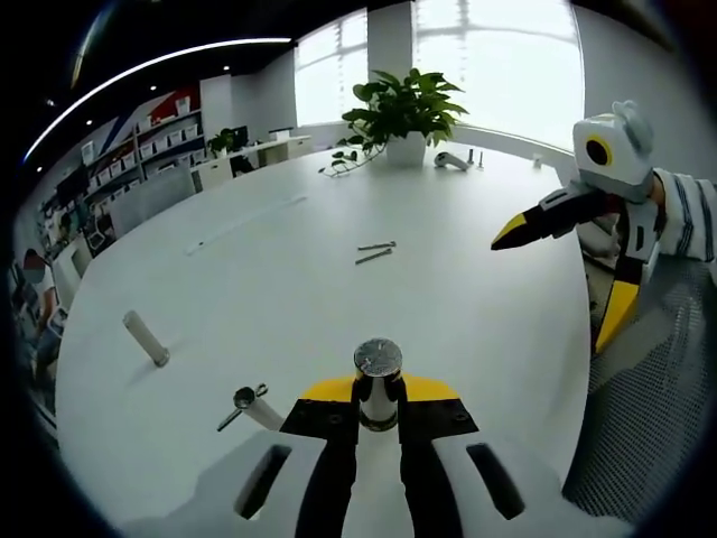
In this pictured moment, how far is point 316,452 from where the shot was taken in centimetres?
5.1

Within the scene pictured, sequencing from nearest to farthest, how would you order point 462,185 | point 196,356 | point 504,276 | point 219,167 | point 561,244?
point 196,356, point 504,276, point 561,244, point 462,185, point 219,167

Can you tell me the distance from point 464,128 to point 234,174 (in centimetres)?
333.2

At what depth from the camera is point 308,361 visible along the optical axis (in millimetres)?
183

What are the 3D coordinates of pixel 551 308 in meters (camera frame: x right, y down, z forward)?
(0.204, 0.040, 0.216)

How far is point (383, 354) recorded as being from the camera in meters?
0.094

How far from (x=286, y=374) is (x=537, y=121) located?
8.068ft

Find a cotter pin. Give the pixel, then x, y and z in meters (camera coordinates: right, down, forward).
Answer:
(238,406), at (-0.068, 0.066, 0.090)

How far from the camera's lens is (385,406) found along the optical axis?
10.1 centimetres

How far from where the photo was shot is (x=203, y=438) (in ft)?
0.373

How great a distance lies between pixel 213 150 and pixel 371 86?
2.829 meters

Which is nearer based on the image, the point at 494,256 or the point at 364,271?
the point at 364,271

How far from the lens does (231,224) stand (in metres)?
0.419

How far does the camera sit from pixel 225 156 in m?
2.276

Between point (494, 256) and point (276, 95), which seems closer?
point (494, 256)

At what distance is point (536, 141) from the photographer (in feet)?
4.967

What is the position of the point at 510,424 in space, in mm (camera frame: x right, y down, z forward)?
(100, 111, 128)

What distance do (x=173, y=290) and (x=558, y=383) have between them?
1.560 ft
